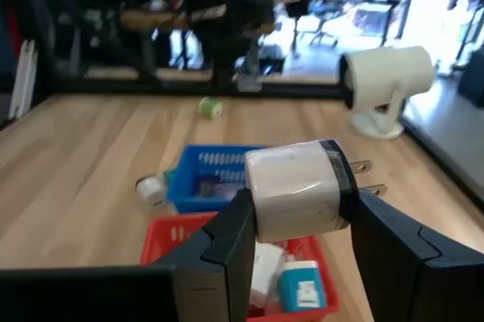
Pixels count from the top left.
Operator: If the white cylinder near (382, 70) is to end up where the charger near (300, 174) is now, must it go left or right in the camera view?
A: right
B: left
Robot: B
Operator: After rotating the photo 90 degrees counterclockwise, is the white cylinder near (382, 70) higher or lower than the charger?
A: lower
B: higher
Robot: B
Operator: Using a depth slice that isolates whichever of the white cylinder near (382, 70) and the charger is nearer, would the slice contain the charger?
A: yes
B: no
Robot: A
